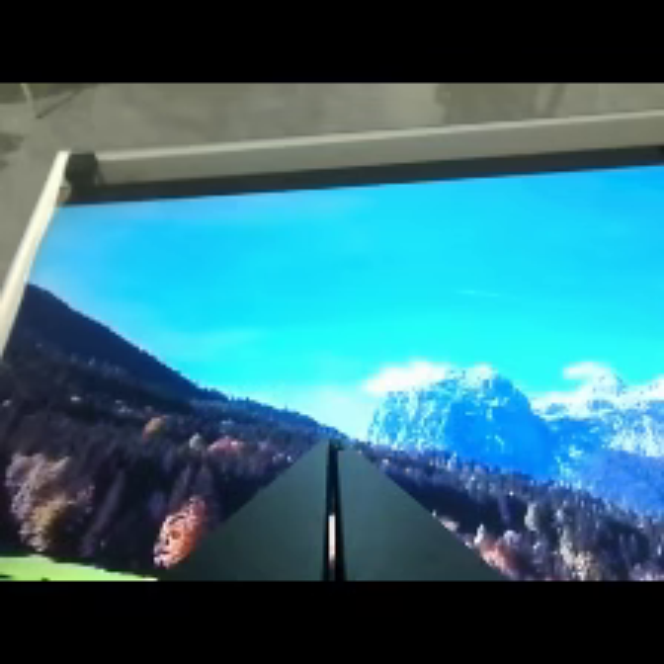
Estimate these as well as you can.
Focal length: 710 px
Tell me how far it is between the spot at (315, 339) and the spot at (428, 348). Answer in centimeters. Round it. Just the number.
12
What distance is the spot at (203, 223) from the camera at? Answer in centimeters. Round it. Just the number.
92
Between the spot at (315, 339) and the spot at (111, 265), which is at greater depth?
spot at (111, 265)
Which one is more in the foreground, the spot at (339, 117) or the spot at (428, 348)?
spot at (428, 348)
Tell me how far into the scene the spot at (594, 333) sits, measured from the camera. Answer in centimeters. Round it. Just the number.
71
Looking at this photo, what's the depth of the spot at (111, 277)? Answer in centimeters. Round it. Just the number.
89
